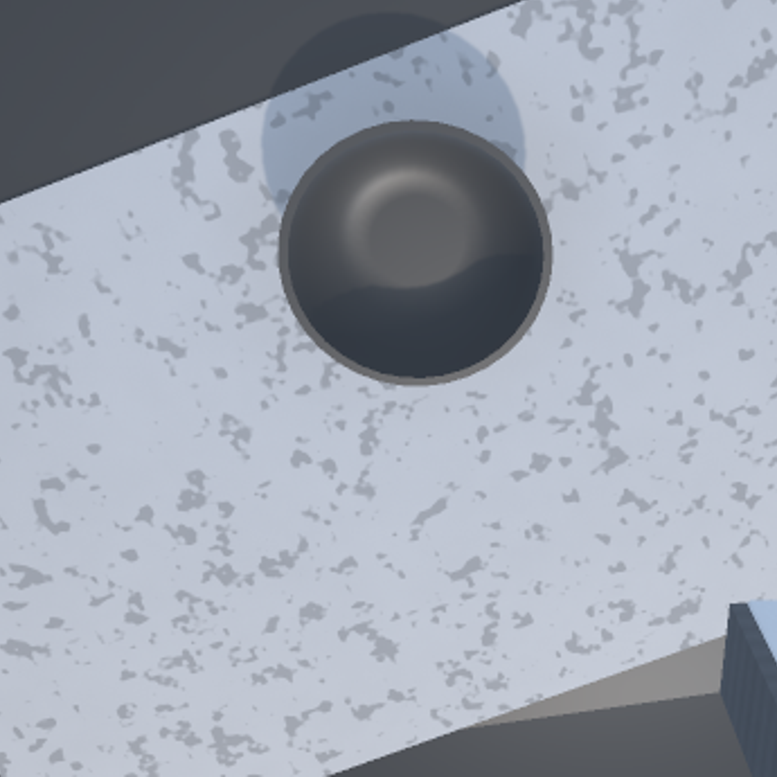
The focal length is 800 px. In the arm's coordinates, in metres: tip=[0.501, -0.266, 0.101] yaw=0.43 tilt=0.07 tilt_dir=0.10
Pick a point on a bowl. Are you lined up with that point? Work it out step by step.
Bowl: at (415, 253)
Going straight down, the gripper lands at: (364, 246)
Error right in the picture ≈ 0.017 m
Error up in the picture ≈ -0.002 m
Picture right, in the arm's axes = (cos(yaw), sin(yaw)) = (cos(0.43), sin(0.43)) = (0.909, 0.417)
Picture up, in the arm's axes = (-sin(yaw), cos(yaw)) = (-0.417, 0.909)
Move = error right * picture right + error up * picture up = 0.017 * (0.909, 0.417) + (-0.002) * (-0.417, 0.909) = (0.016, 0.005) m
New position = tip + move = (0.501, -0.266) + (0.016, 0.005) = (0.517, -0.261) m
Distance to move = sqrt(0.016^2 + 0.005^2) = 0.017 m
Lined up (within 0.02 m)? 0.017 < 0.02, so yes
